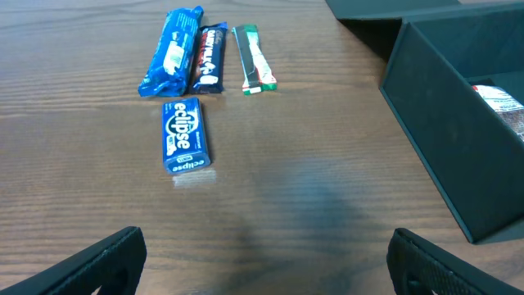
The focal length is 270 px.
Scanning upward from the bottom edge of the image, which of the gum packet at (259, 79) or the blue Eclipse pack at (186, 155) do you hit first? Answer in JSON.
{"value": "the blue Eclipse pack"}
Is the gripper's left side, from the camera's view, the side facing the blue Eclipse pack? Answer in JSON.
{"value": "yes"}
